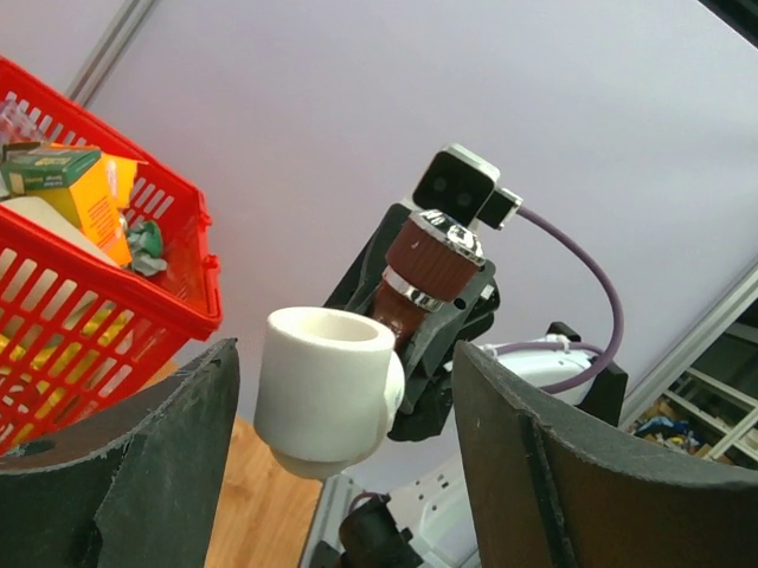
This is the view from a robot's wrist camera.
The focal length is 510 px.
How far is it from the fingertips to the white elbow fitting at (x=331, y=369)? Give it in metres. 0.032 metres
